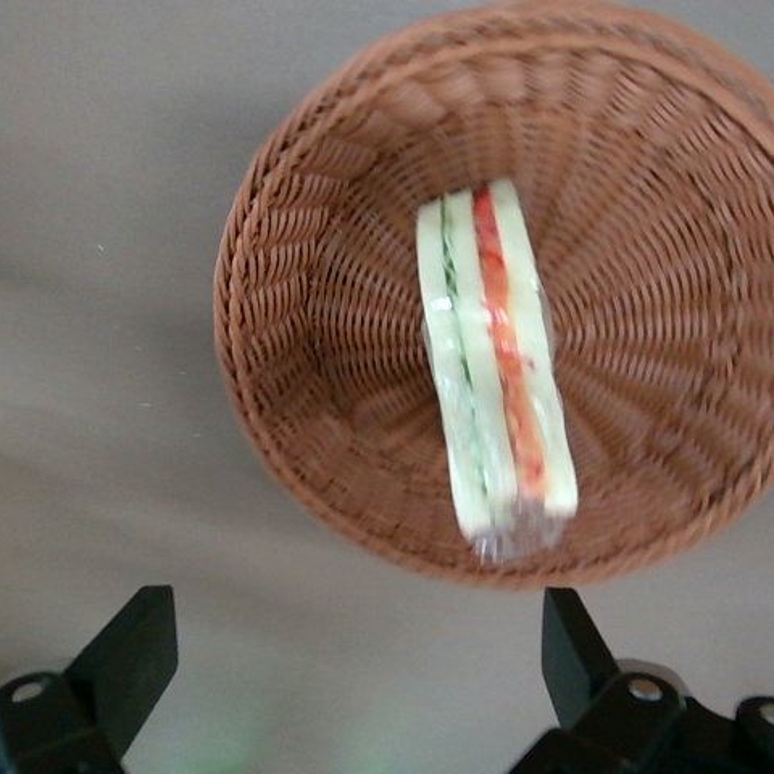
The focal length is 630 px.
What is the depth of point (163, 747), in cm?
56.3
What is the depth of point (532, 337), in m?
0.258
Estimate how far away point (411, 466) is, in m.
0.378
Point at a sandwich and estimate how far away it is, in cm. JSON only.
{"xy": [495, 379], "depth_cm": 25.5}
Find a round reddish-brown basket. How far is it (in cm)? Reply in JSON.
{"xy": [278, 403], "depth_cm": 33.5}
